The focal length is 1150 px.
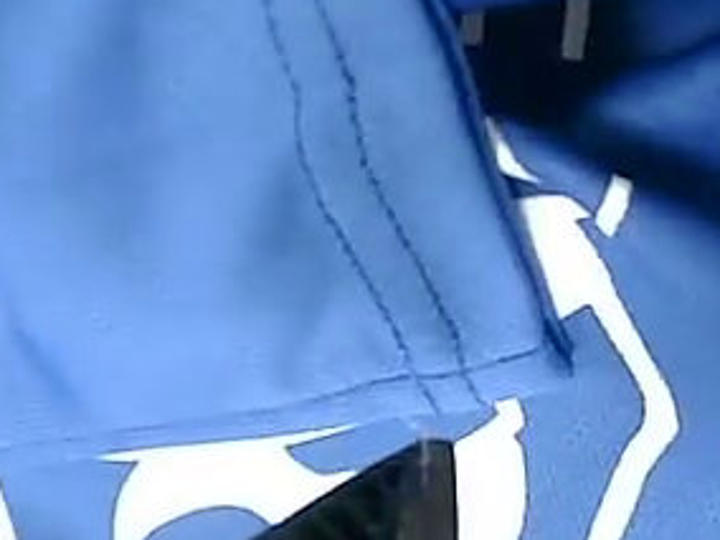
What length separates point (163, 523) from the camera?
18.5 cm

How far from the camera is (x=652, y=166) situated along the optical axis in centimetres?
12.9

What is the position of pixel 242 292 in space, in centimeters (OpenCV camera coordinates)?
(-1.5, 0.3, 15.4)

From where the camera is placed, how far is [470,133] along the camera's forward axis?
0.14m

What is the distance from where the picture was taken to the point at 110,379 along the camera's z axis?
170 millimetres

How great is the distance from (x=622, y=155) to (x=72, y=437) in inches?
3.70

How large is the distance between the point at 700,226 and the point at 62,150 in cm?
8.5

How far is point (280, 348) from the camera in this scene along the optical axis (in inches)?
6.05

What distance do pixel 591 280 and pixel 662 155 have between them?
1.7 centimetres

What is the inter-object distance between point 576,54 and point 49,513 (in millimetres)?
112

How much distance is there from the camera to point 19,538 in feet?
0.63

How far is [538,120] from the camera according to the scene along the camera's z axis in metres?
0.13

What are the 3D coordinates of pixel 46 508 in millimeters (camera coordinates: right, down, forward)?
(-48, 37, 189)

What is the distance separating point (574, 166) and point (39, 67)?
7.3 cm

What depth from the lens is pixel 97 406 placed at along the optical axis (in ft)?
0.57

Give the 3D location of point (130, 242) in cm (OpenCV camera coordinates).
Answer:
(-3.0, -0.4, 16.0)

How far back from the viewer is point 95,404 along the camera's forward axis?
173mm
